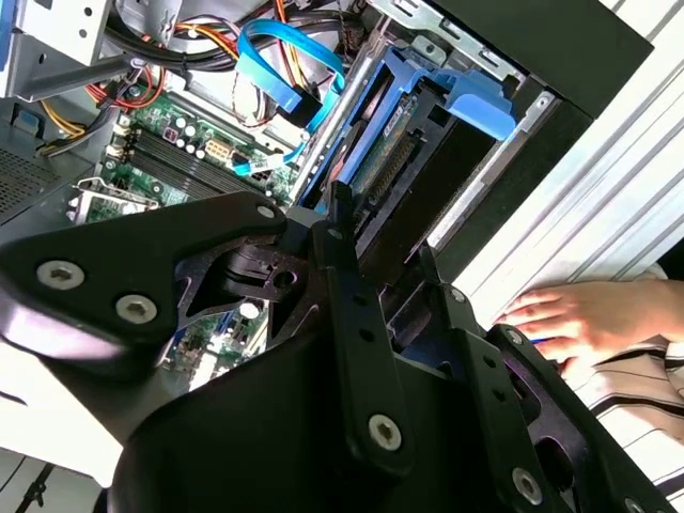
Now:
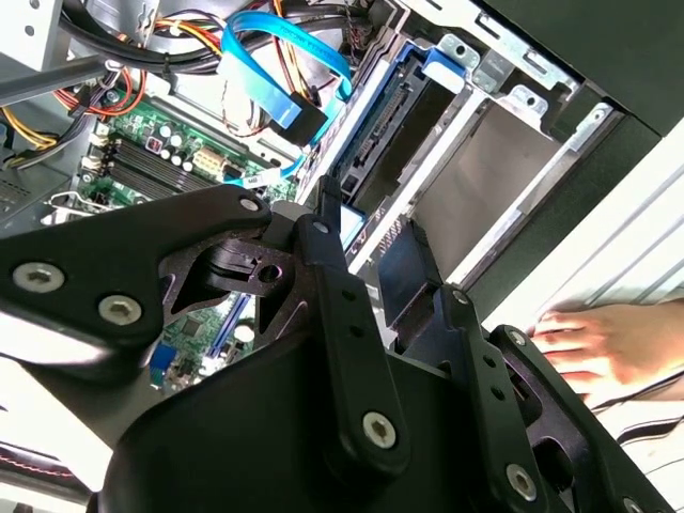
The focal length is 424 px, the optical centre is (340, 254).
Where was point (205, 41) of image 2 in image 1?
[219, 42]
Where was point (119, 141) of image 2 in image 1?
[139, 131]
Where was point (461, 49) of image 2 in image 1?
[430, 48]
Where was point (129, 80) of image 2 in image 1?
[150, 77]
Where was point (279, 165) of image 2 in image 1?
[281, 152]
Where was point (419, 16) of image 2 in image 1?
[395, 21]
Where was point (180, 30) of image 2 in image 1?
[197, 33]
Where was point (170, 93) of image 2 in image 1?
[185, 88]
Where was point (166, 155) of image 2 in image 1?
[181, 144]
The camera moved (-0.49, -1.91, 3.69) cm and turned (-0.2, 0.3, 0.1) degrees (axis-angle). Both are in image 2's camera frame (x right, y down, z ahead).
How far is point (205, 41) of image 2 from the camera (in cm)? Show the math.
Same point in image 1: (219, 42)
Lens distortion: small
Without the rotation = (219, 42) rotated by (0.2, -0.3, -0.1) degrees = (216, 40)
Shift in x = 216 - 205 = 11 px
Pixels from centre = 216 - 340 = -124 px
Depth = (focal length * move right - pixels from centre * move ahead) / shift = (424 * (-0.49) - (-124) * 3.69) / 11 = (-207.76 - (-457.56)) / 11 = 249.8 / 11 = 22.7 cm
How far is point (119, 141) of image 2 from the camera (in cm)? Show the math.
Same point in image 1: (139, 131)
Lens distortion: small
Without the rotation = (139, 131) rotated by (0.2, -0.3, -0.1) degrees = (136, 129)
Shift in x = 136 - 119 = 17 px
Pixels from centre = 136 - 340 = -204 px
Depth = (focal length * move right - pixels from centre * move ahead) / shift = (424 * (-0.49) - (-204) * 3.69) / 17 = (-207.76 - (-752.76)) / 17 = 545 / 17 = 32.1 cm
